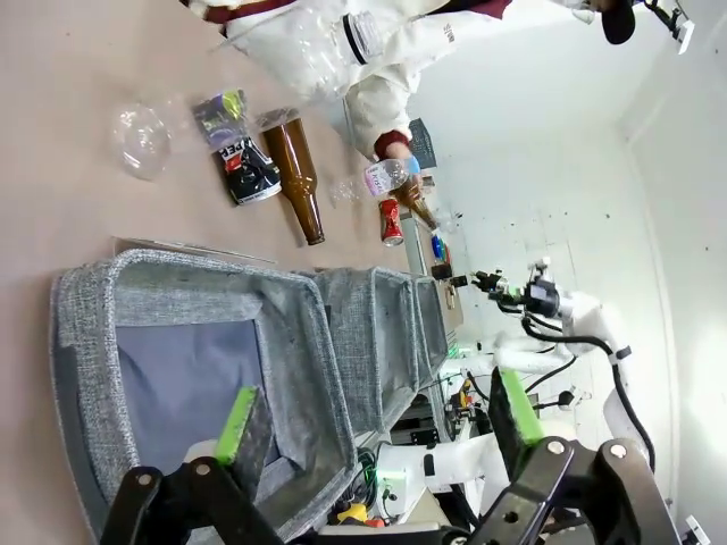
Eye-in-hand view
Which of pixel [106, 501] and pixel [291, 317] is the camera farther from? pixel [291, 317]
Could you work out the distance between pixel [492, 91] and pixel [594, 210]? 1.39 m
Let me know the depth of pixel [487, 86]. 2.35 m
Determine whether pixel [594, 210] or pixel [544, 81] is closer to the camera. pixel [544, 81]
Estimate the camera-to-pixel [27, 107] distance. 0.21 m
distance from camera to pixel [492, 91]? 2.41 m
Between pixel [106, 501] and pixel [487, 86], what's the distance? 2.72 m
